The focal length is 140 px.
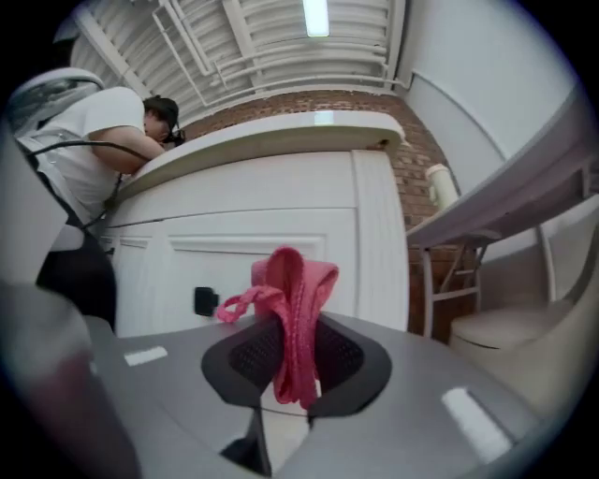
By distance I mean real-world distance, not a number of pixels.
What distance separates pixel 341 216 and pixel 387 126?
13.8 centimetres

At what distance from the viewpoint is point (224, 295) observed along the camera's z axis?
0.14 metres

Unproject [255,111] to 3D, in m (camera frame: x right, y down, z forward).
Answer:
(-0.446, -1.291, 1.113)

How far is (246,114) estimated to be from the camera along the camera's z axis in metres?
1.12

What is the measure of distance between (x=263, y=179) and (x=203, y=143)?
0.13 m

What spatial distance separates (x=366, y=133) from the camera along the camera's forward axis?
5.65 inches

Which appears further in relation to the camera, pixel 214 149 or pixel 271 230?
pixel 214 149

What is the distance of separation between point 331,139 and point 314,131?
0.03 m

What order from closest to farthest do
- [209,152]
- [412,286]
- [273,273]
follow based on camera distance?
[273,273]
[209,152]
[412,286]

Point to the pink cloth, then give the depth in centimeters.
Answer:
(291,310), 9.0 centimeters

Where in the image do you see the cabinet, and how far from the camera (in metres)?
[280,240], 0.144 metres

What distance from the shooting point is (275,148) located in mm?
176

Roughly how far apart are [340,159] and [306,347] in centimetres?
20.4

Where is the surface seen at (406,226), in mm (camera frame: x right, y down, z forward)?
(535, -60, 611)

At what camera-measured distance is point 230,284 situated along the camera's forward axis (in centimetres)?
14.0

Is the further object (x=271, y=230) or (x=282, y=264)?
(x=271, y=230)

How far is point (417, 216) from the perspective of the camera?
0.62 meters

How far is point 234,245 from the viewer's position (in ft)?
0.49

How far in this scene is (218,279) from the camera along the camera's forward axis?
0.14 meters
